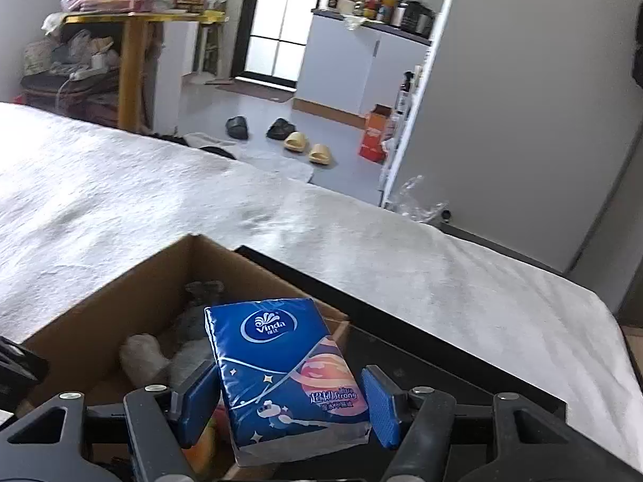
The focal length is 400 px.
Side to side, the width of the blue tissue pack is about 4 cm.
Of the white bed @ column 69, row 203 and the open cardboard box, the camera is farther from the white bed.
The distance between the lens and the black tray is 35 cm.
